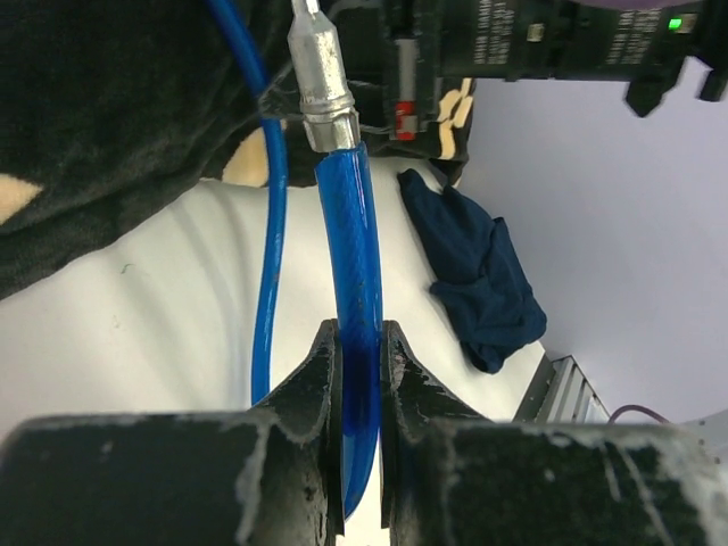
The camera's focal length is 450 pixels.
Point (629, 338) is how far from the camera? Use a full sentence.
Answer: Relative to the camera, point (629, 338) sits at a depth of 26.6 inches.
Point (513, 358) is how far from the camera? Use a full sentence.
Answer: Relative to the camera, point (513, 358) sits at a depth of 23.4 inches.
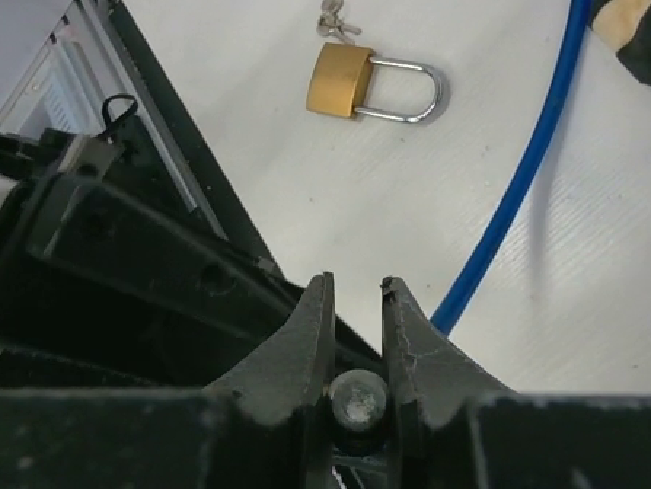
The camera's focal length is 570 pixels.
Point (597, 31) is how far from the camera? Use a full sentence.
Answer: Relative to the camera, point (597, 31) sits at a depth of 13.5 inches.
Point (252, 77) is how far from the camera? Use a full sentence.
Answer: Relative to the camera, point (252, 77) sits at a depth of 20.4 inches.
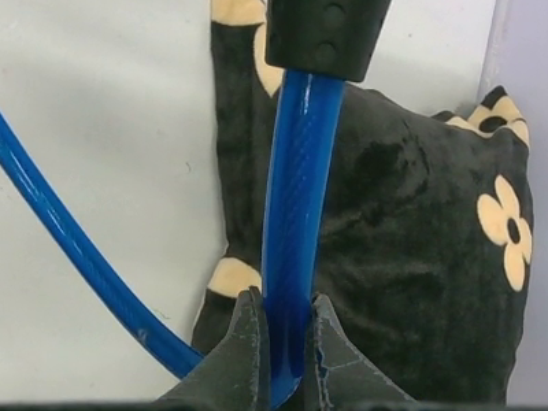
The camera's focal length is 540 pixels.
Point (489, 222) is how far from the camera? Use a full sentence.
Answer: Relative to the camera, point (489, 222) sits at a depth of 17.2 inches.
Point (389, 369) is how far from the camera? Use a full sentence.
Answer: Relative to the camera, point (389, 369) sits at a depth of 15.2 inches.
